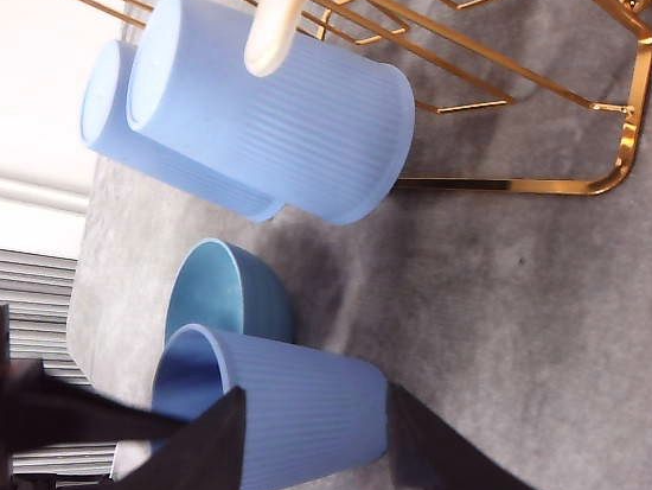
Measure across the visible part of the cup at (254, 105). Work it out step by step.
Physical size ≈ 12.4 cm
Edges: (134, 62), (404, 159)
Apparent size = √((404 - 134)² + (159 - 62)²) = 287 px
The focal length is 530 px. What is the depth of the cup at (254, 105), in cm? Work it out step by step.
Distance = focal length · physical size / apparent size = 530 · 12.4 / 287 = 22.9 cm
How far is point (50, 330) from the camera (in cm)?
145.9
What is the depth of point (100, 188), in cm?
82.7
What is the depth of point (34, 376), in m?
0.26
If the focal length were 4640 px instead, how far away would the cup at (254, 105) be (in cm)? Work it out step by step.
Distance = focal length · physical size / apparent size = 4640 · 12.4 / 287 = 200.5 cm
